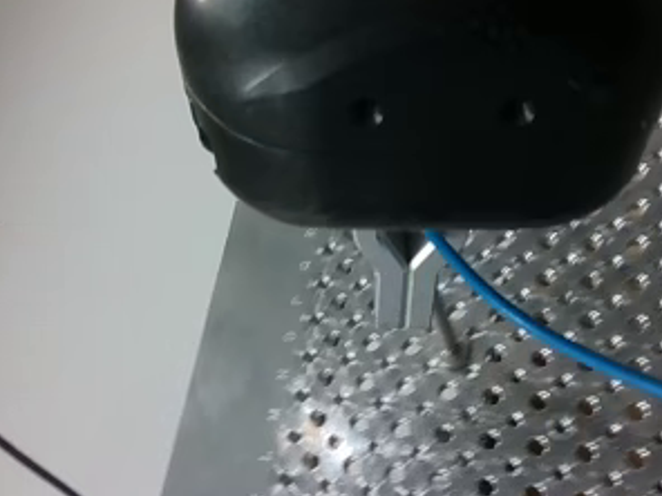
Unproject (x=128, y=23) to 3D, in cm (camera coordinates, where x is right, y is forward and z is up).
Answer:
(-14.5, 50.0, 16.1)

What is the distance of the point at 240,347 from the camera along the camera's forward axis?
13.89 inches

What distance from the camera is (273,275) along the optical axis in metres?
0.366

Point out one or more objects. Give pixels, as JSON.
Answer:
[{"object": "blue cable", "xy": [584, 360]}]

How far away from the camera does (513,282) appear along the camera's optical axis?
32.9 centimetres

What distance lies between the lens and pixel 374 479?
12.05 inches

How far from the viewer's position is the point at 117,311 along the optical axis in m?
0.388

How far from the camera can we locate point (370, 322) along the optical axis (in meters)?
0.339

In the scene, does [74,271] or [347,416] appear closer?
[347,416]

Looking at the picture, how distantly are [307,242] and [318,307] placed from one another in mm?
39

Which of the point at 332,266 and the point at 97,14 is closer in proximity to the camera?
the point at 332,266

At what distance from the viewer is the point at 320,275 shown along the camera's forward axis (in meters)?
0.358

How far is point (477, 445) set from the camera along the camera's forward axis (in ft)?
0.982

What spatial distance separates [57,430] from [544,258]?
27.1 cm

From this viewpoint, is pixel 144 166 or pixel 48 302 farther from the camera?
pixel 144 166

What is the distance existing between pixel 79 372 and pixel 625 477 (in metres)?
0.281

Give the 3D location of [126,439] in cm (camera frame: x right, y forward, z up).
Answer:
(-10.5, 35.2, -9.9)

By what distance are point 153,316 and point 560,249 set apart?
0.722ft
